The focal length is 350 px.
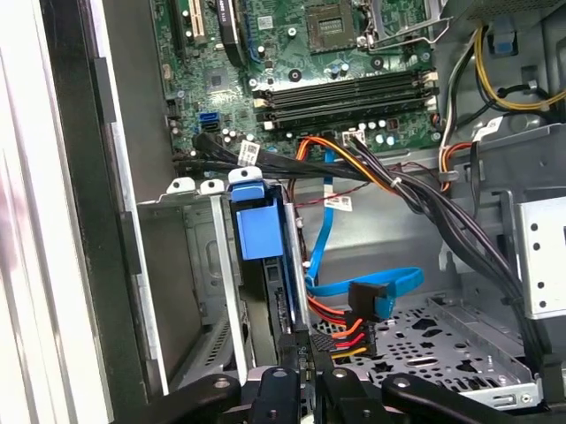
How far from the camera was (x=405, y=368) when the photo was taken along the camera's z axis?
0.229m

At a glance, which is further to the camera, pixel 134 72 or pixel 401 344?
pixel 401 344

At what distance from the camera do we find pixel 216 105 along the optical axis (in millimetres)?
320

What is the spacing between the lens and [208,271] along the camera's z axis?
1.113 ft

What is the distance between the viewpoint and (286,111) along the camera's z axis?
31.3cm

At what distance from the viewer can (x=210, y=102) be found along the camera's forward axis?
0.320 metres

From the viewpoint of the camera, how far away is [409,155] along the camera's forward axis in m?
0.325

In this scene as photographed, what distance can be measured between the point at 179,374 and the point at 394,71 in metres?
0.299

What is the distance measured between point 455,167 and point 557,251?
5.10 inches

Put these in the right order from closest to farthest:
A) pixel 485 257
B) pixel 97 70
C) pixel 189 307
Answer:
pixel 97 70 < pixel 485 257 < pixel 189 307

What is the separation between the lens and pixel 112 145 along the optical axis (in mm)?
171

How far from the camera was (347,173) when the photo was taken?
0.886ft

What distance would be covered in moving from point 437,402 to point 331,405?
0.097ft

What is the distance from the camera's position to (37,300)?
353 millimetres

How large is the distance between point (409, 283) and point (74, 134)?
19.5 cm

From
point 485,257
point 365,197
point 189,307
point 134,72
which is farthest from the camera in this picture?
point 365,197

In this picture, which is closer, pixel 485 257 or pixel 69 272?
pixel 485 257

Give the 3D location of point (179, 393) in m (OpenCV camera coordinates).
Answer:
(-0.029, 0.051, 0.101)

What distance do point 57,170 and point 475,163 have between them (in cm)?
37.7

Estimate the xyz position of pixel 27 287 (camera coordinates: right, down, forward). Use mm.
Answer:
(-257, 73, 353)

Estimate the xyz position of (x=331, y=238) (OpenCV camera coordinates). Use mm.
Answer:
(49, 21, 342)

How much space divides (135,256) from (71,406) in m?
0.291

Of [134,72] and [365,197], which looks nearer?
[134,72]
